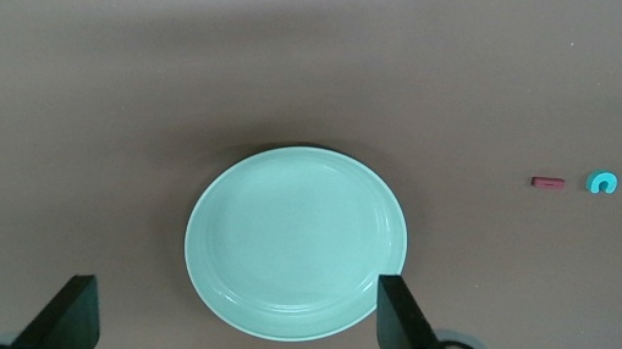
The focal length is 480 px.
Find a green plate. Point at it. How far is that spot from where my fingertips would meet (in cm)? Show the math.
Where the fingertips would meet: at (239, 285), depth ≈ 16.4 cm
Green plate: at (296, 230), depth ≈ 43.6 cm
Ahead = object depth - fingertip depth = 43.6 - 16.4 = 27.2 cm
Right of the fingertips ≈ 3.6 cm
Down from the fingertips ≈ 5.1 cm
Distance = sqrt(ahead^2 + right^2 + down^2) = sqrt(27.2^2 + 3.6^2 + 5.1^2) = 27.9 cm
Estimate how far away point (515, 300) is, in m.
0.47
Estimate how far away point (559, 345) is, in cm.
49.1
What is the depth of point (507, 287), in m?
0.47
